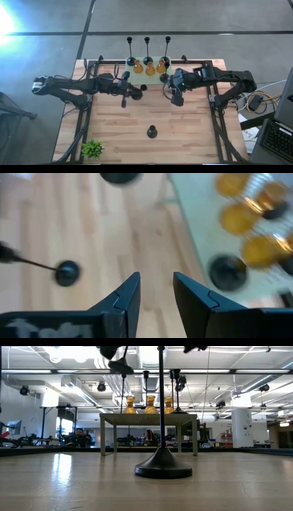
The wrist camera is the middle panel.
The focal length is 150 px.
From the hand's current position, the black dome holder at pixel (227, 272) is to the right.
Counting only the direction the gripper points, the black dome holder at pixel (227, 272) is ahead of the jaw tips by 13.3 centimeters.
